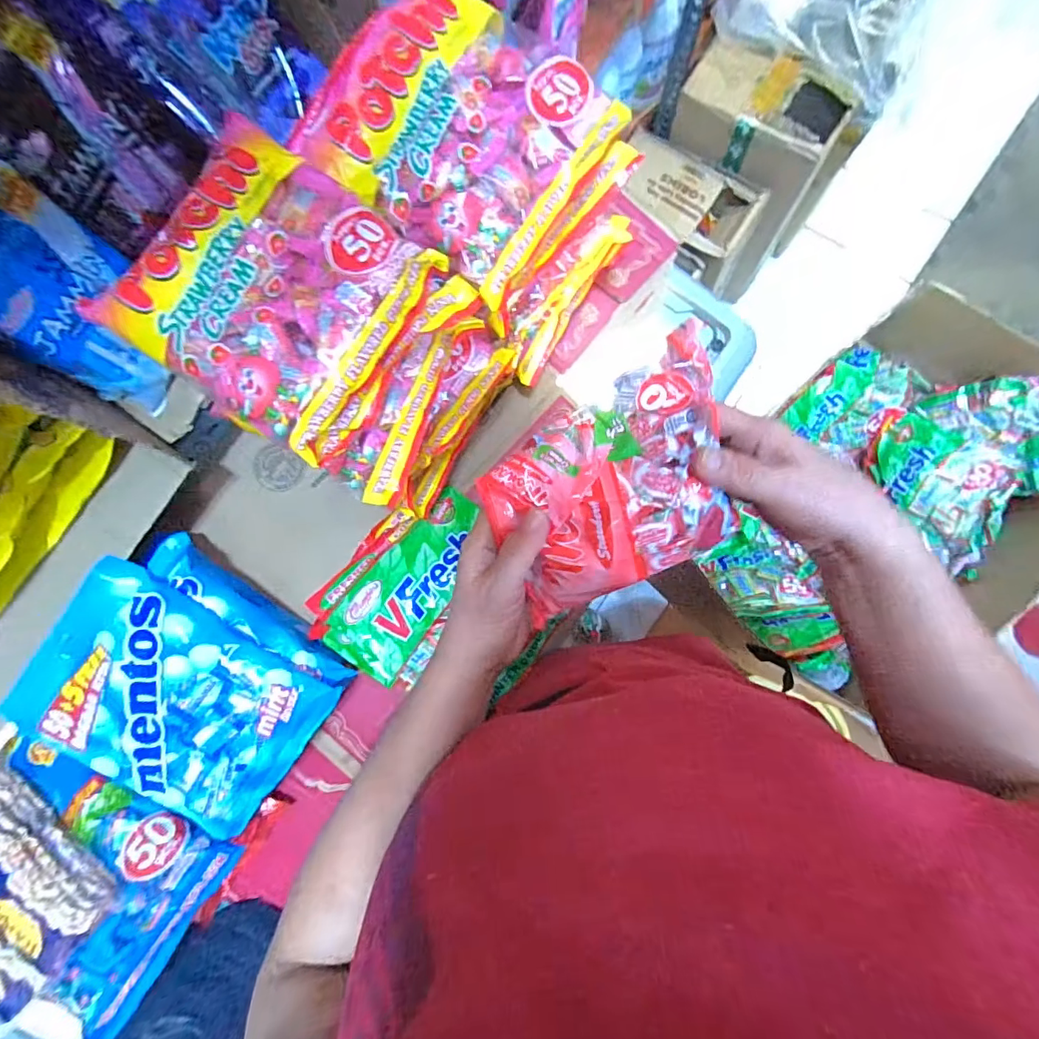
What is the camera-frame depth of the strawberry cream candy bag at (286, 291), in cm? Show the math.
Edges: (167, 221), (377, 365)
True size across the view ≈ 15.7 cm
Size in pixels = √((377 − 167)² + (365 − 221)²) = 255 px
Focal length ≈ 500 px
Distance from the camera = focal length × true size ÷ size in pixels = 500 × 15.7 ÷ 255 = 30.8 cm
